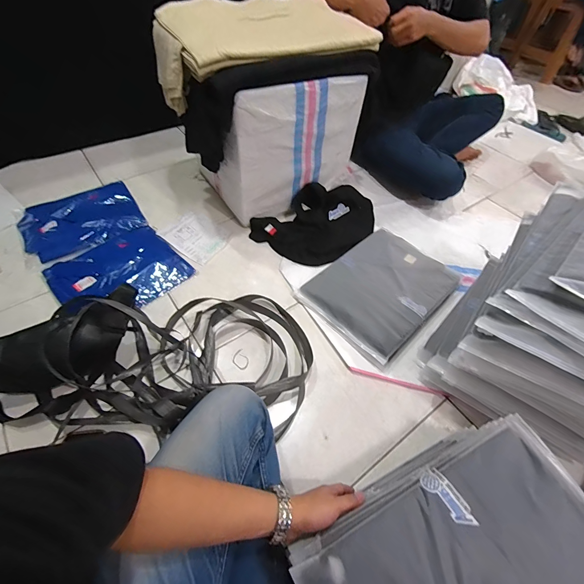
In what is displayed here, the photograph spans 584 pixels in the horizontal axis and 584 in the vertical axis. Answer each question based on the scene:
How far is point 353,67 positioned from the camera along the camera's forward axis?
0.780 m

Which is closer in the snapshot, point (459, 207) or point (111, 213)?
point (111, 213)

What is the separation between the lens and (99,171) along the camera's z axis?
1.186 metres

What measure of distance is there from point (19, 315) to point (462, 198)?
145.5 cm

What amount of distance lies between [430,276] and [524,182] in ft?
2.822

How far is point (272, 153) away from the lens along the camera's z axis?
834 mm

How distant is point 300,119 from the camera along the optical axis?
2.644 ft

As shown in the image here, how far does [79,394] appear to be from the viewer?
25.27 inches

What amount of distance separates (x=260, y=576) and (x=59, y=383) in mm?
538

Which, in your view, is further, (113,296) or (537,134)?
(537,134)

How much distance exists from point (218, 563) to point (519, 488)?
1.358 feet

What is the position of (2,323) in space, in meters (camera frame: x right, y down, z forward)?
(-0.698, 0.075, 0.748)

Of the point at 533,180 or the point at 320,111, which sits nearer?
the point at 320,111

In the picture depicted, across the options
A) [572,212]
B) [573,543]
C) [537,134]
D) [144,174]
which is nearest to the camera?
[573,543]

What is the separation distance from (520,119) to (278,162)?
5.421 ft

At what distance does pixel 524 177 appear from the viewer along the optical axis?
1339mm

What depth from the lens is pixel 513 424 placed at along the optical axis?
474mm

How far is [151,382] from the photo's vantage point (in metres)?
0.677

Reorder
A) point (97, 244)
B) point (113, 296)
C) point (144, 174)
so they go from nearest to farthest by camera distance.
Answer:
point (113, 296)
point (97, 244)
point (144, 174)

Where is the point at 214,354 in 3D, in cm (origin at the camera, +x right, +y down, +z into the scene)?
(-17.9, 14.5, 72.2)

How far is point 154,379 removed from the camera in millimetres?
681

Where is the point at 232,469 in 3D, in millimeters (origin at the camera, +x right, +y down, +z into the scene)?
(-89, 266, 467)

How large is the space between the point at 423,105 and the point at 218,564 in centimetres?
147.0
